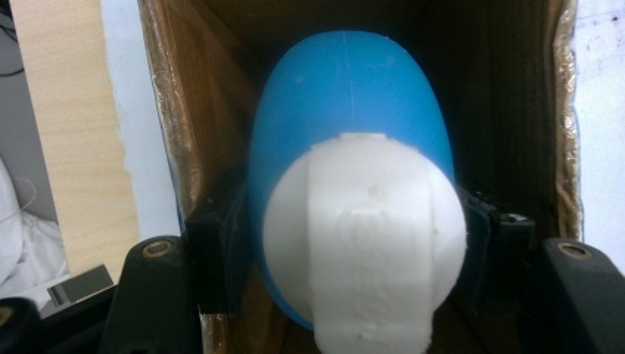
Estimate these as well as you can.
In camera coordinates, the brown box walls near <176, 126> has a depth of 8.6 cm.
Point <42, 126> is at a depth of 27.6 cm.
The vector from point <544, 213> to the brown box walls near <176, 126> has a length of 9.3 cm.
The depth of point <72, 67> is 26.7 cm.
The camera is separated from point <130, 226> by 27.4 cm.
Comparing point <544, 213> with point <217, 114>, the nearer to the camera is point <544, 213>.
